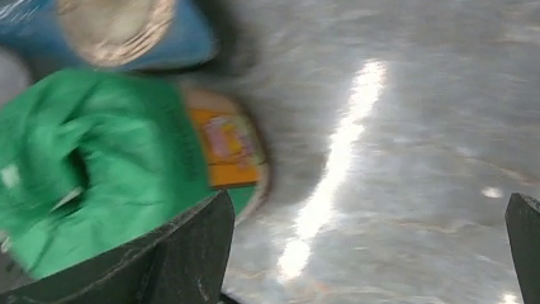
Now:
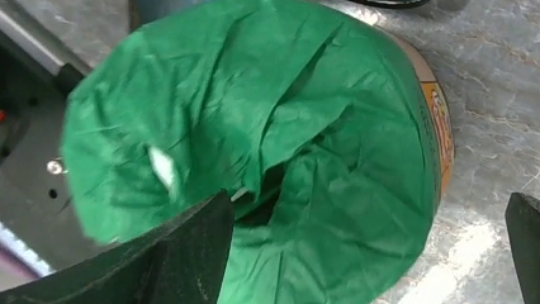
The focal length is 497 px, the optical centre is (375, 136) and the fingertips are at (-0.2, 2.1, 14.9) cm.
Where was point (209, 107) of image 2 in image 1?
[29, 136]
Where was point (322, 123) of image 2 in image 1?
[85, 128]
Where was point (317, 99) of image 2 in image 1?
[84, 117]
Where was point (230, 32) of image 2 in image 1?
[43, 94]
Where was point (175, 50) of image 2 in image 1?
[15, 110]
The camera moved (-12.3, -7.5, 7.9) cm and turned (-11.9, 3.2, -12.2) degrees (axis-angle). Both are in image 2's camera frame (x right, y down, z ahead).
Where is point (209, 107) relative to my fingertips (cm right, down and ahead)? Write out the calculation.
In image 1: (29, 136)
Lens distortion: small
With the camera's turn undone = (29, 136) rotated by (11.9, -3.2, 12.2) degrees = (-8, -54)
Disparity in x = -8 − 209 = -217 px
Pixels from centre = -8 − 375 = -383 px
Depth = (focal length × move right − pixels from centre × move ahead) / disparity = (497 × (-12.3) − (-383) × 7.9) / (-217) = (-6113.1 − (-3025.7)) / (-217) = -3087.4 / (-217) = 14.2 cm
Right of the camera = (x − centre x) × depth / focal length = (209 − 375) × 14.2 / 497 = -4.7 cm
Down from the camera = (y − centre y) × depth / focal length = (107 − 136) × 14.2 / 497 = -0.8 cm
Offset = (right, down, depth) − fingertips = (-4.7, -0.8, 14.2) − (-0.2, 2.1, 14.9) = (-4.5, -2.9, -0.7) cm
Is that point where the fingertips would close? no
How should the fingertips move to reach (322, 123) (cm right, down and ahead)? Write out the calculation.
In image 1: (85, 128)
Lens distortion: small
With the camera's turn undone = (85, 128) rotated by (11.9, -3.2, 12.2) degrees = (54, -48)
Disparity in x = 54 − 322 = -268 px
Pixels from centre = 54 − 375 = -321 px
Depth = (focal length × move right − pixels from centre × move ahead) / disparity = (497 × (-12.3) − (-321) × 7.9) / (-268) = (-6113.1 − (-2535.9)) / (-268) = -3577.2 / (-268) = 13.3 cm
Right of the camera = (x − centre x) × depth / focal length = (322 − 375) × 13.3 / 497 = -1.4 cm
Down from the camera = (y − centre y) × depth / focal length = (123 − 136) × 13.3 / 497 = -0.3 cm
Offset = (right, down, depth) − fingertips = (-1.4, -0.3, 13.3) − (-0.2, 2.1, 14.9) = (-1.2, -2.4, -1.6) cm
Is that point where the fingertips would close? no
